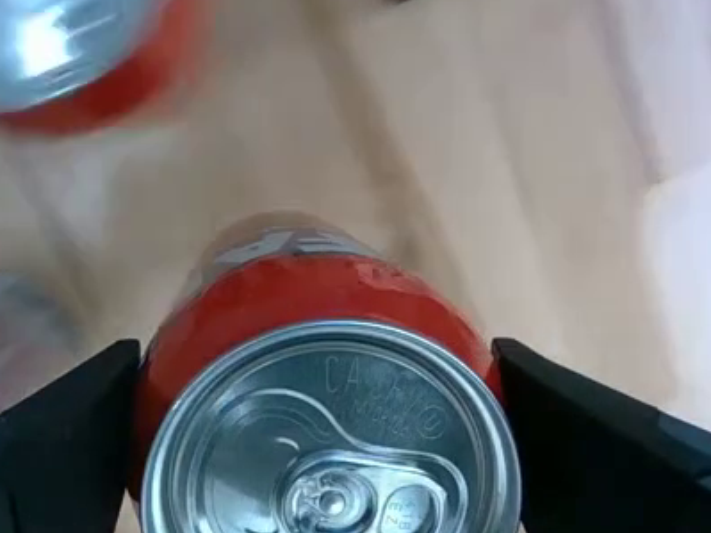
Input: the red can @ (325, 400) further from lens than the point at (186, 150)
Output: nope
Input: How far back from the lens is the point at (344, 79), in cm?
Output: Somewhere near 22.5 cm.
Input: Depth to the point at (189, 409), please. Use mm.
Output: 73 mm, roughly.
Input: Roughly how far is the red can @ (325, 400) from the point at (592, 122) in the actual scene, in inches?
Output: Roughly 8.4 in.
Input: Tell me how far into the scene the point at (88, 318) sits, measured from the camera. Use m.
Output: Roughly 0.220 m.
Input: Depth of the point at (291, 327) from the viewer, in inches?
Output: 3.0 in or so.
